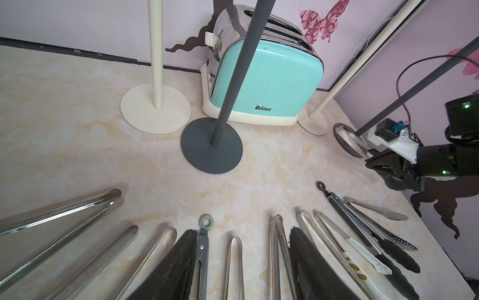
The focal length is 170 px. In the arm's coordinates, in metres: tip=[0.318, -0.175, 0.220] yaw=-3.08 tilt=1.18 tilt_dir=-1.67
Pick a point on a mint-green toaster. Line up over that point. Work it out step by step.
Mint-green toaster: at (283, 77)
Going straight down, the gripper lands at: (192, 268)
Offset right in the image ~ 0.114 m
Offset up in the image ~ 0.302 m
Image right, in the arm's axes = (cos(yaw), sin(yaw)) = (cos(-3.08), sin(-3.08)) = (-0.998, -0.062)
Image up, in the arm's axes = (-sin(yaw), cos(yaw)) = (0.062, -0.998)
Move = offset right * image right + offset up * image up = 0.114 * (-0.998, -0.062) + 0.302 * (0.062, -0.998) = (-0.095, -0.308) m
New position = tip + move = (0.318, -0.175) + (-0.095, -0.308) = (0.223, -0.483) m
Length of the move = sqrt((-0.095)**2 + (-0.308)**2) = 0.322 m
Already lined up (within 0.02 m)? 0.322 >= 0.02, so no
